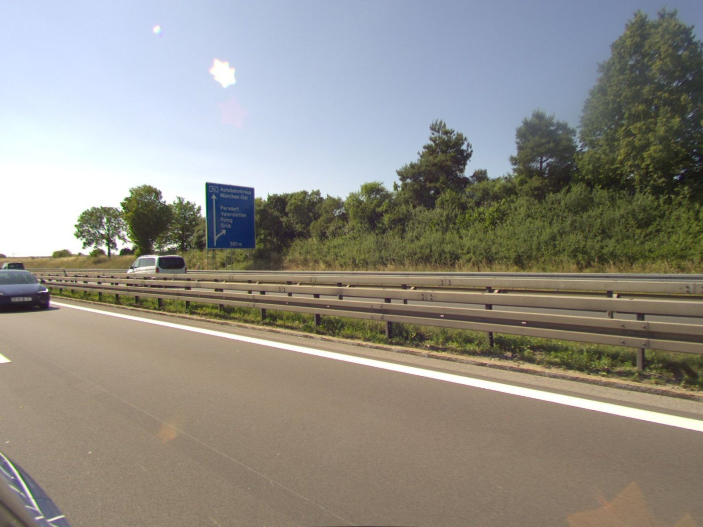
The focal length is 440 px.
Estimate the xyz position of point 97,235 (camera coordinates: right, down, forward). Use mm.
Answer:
(-43305, -4734, 76538)

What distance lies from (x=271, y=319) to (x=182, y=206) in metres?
60.7

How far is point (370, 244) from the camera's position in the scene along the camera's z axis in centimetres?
3318

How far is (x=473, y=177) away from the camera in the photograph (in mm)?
34138

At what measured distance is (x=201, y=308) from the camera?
42.6 feet

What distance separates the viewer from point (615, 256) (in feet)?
67.3

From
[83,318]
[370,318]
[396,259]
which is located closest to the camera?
[370,318]

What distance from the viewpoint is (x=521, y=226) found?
83.9ft

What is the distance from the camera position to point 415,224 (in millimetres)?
31853

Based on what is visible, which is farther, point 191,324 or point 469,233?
point 469,233

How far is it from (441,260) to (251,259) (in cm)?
2213

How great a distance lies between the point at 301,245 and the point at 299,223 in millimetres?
4842

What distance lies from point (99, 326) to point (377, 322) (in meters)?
7.41

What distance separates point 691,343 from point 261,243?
140 ft

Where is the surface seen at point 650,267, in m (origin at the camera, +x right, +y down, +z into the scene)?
(13.49, 0.16, 19.27)

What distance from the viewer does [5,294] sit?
61.3 ft

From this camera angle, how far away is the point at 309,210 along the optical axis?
140 feet

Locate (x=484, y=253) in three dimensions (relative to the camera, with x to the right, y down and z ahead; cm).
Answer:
(777, -57, 2527)

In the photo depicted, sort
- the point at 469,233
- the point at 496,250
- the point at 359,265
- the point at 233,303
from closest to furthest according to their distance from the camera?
1. the point at 233,303
2. the point at 496,250
3. the point at 469,233
4. the point at 359,265

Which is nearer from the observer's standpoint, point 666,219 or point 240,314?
point 240,314

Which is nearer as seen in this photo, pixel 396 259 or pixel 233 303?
pixel 233 303

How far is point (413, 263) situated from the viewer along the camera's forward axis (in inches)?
1118

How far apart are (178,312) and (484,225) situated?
20.1 m
